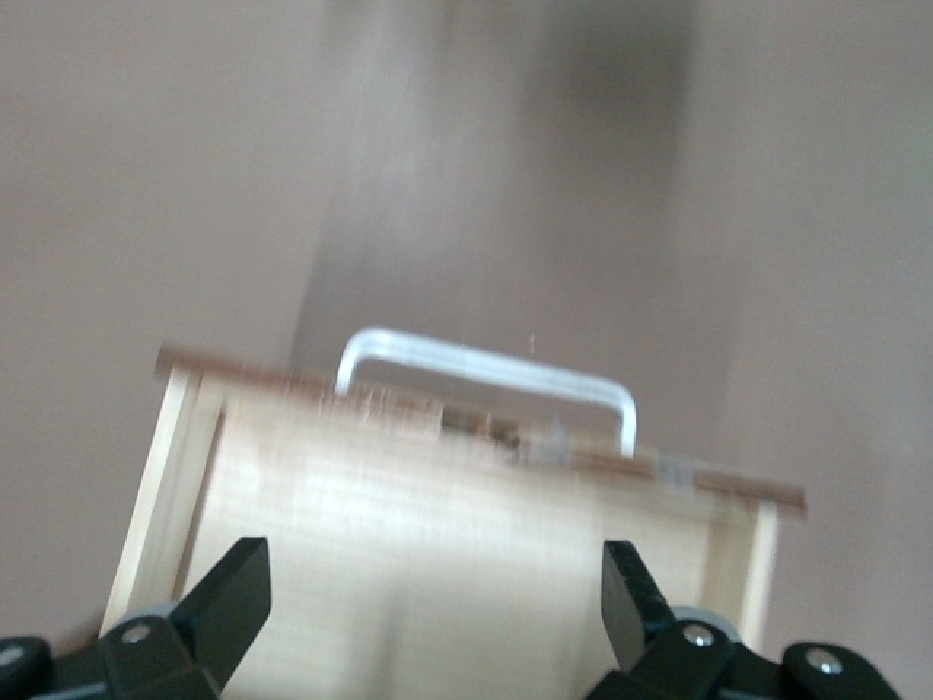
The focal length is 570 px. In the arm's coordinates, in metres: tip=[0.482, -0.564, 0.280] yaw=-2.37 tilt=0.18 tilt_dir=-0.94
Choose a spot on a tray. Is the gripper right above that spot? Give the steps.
Tray: pixel (438, 509)
Going straight down, the gripper lands at: (446, 491)
Gap right in the picture ≈ -0.005 m
Gap up in the picture ≈ -0.009 m
Picture right, in the arm's axes = (cos(yaw), sin(yaw)) = (cos(-2.37), sin(-2.37)) = (-0.717, -0.697)
Picture up, in the arm's axes = (-sin(yaw), cos(yaw)) = (0.697, -0.717)
Move = gap right × picture right + gap up × picture up = -0.005 × (-0.717, -0.697) + (-0.009) × (0.697, -0.717) = (-0.003, 0.010) m
New position = tip + move = (0.482, -0.564) + (-0.003, 0.010) = (0.479, -0.554) m
Length of the move = √((-0.003)² + 0.010²) = 0.010 m
Lined up (within 0.02 m)? 0.010 < 0.02, so yes
